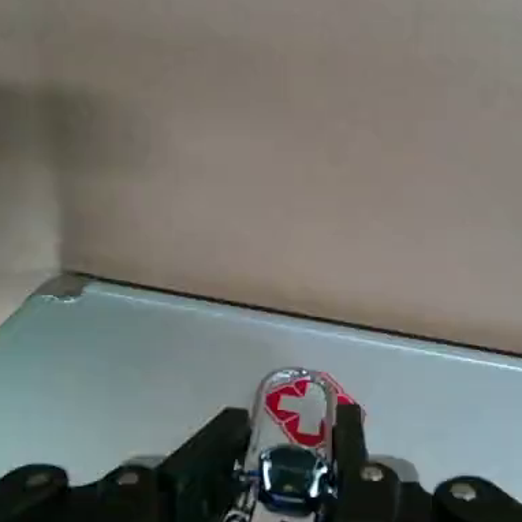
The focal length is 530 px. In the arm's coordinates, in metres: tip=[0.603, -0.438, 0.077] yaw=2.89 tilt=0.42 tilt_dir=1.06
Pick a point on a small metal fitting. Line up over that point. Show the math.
Small metal fitting: at (290, 450)
Where the gripper would land: (290, 430)
Offset right in the picture ≈ 0.003 m
Offset up in the picture ≈ 0.008 m (as if seen from straight overhead; perspective puts the point's pixel below the landing spot)
Picture right, in the arm's axes = (cos(yaw), sin(yaw)) = (cos(2.89), sin(2.89)) = (-0.969, 0.249)
Picture up, in the arm's axes = (-sin(yaw), cos(yaw)) = (-0.249, -0.969)
Move = offset right × picture right + offset up × picture up = 0.003 × (-0.969, 0.249) + 0.008 × (-0.249, -0.969) = (-0.005, -0.007) m
New position = tip + move = (0.603, -0.438) + (-0.005, -0.007) = (0.598, -0.445) m
Length of the move = √((-0.005)² + (-0.007)²) = 0.009 m
Lined up already (within 0.02 m)? 0.009 < 0.02, so yes
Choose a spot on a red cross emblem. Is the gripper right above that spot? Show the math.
Red cross emblem: at (298, 409)
Where the gripper would land: (290, 430)
Offset right in the picture ≈ 0.000 m
Offset up in the picture ≈ -0.007 m (as if seen from straight overhead; perspective puts the point's pixel above the landing spot)
Picture right, in the arm's axes = (cos(yaw), sin(yaw)) = (cos(2.89), sin(2.89)) = (-0.969, 0.249)
Picture up, in the arm's axes = (-sin(yaw), cos(yaw)) = (-0.249, -0.969)
Move = offset right × picture right + offset up × picture up = 0.000 × (-0.969, 0.249) + (-0.007) × (-0.249, -0.969) = (0.002, 0.007) m
New position = tip + move = (0.603, -0.438) + (0.002, 0.007) = (0.605, -0.431) m
Length of the move = √(0.002² + 0.007²) = 0.007 m
Lined up (within 0.02 m)? 0.007 < 0.02, so yes
